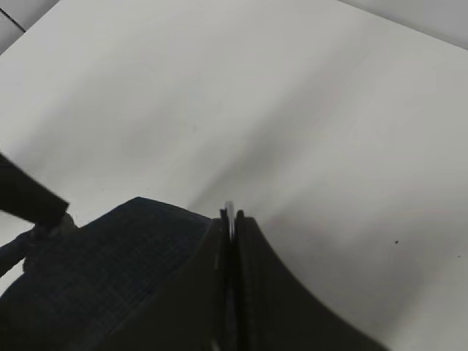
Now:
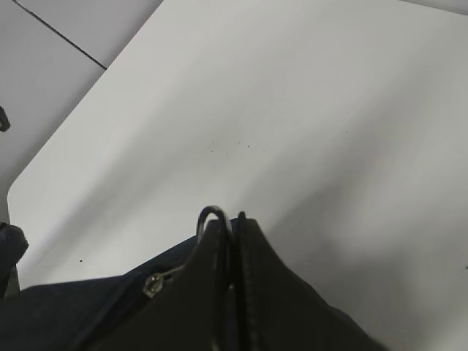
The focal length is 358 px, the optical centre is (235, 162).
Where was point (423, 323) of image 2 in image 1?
[369, 293]
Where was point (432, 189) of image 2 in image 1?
[379, 175]
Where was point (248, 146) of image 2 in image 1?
[205, 125]
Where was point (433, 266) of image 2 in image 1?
[379, 243]
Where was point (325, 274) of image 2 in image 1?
[281, 250]
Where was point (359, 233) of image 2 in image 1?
[313, 213]
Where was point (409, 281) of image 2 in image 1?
[358, 256]
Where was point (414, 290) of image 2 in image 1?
[361, 264]
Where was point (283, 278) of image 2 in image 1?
on the gripper
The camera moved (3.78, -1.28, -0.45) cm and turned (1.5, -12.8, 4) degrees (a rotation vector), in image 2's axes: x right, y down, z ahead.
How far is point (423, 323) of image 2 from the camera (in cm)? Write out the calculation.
In image 1: (369, 293)
Lens distortion: small
With the camera's turn undone = (369, 293) rotated by (-1.5, 12.8, -4) degrees = (483, 307)
Disparity in x = 483 - 423 = 60 px
Pixels from centre = 483 - 235 = 248 px
Depth = (focal length · move right - pixels from centre · move ahead) / disparity = (358 · 3.78 - 248 · (-0.45)) / 60 = (1353.24 - (-111.6)) / 60 = 1464.84 / 60 = 24.4 cm
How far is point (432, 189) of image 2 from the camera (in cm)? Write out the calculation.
In image 1: (379, 175)
Lens distortion: small
With the camera's turn undone = (379, 175) rotated by (-1.5, 12.8, -4) degrees = (484, 172)
Disparity in x = 484 - 432 = 52 px
Pixels from centre = 484 - 235 = 249 px
Depth = (focal length · move right - pixels from centre · move ahead) / disparity = (358 · 3.78 - 249 · (-0.45)) / 52 = (1353.24 - (-112.05)) / 52 = 1465.29 / 52 = 28.2 cm
